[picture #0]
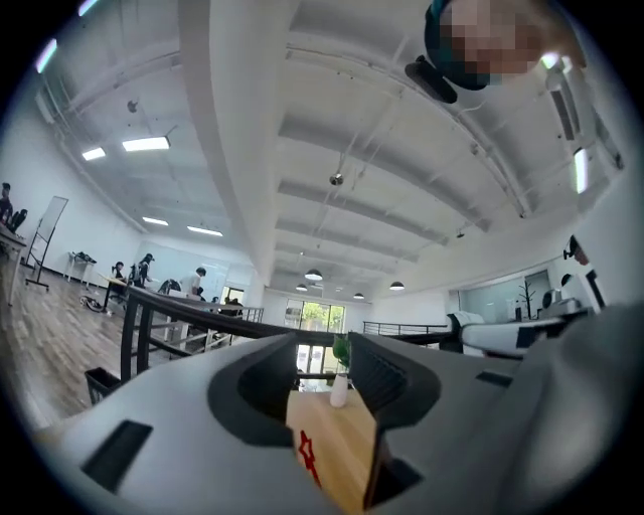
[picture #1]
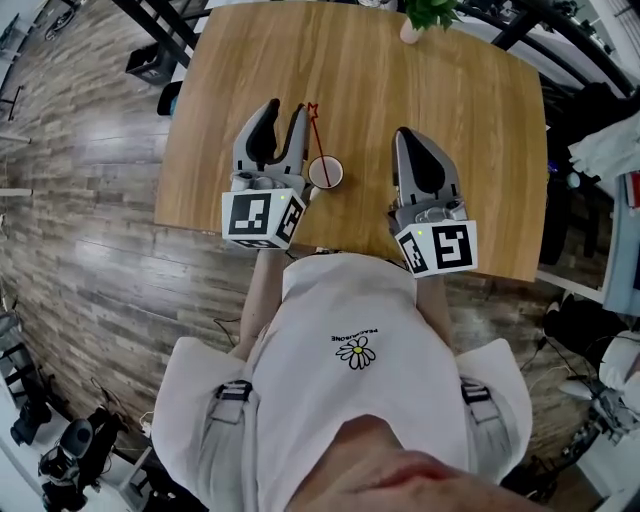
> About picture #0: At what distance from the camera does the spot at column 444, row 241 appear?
411 cm.
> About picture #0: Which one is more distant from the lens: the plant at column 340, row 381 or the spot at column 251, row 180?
The spot at column 251, row 180.
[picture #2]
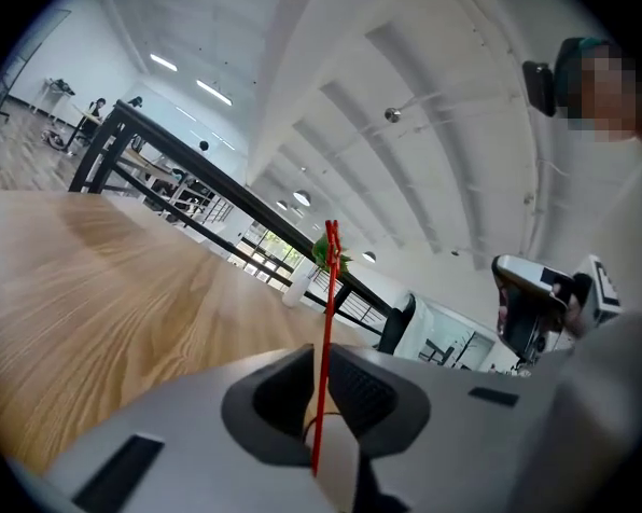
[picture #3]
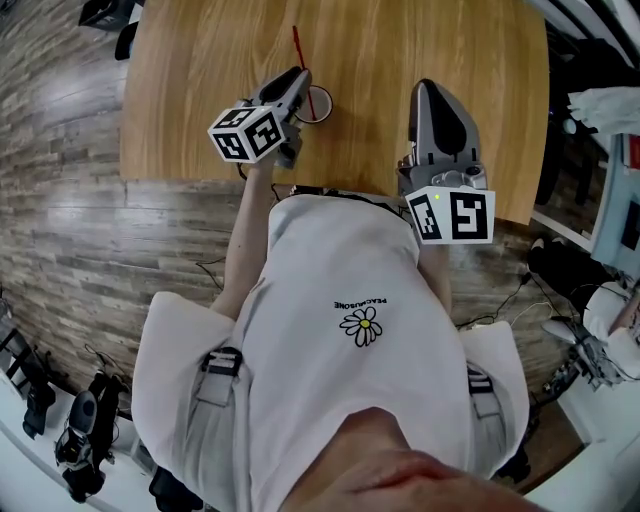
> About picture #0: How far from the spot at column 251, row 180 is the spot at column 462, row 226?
497 cm.
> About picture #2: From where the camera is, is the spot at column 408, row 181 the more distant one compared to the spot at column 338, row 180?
Nope.
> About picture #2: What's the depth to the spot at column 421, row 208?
370 cm.
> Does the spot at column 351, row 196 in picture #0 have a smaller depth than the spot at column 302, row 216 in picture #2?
Yep.
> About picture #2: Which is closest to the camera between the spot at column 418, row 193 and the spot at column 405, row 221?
The spot at column 418, row 193.
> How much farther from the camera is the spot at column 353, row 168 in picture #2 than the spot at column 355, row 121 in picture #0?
229 cm.
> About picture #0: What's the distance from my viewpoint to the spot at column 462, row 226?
325 cm.
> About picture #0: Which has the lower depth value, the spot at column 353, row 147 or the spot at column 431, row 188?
The spot at column 353, row 147.
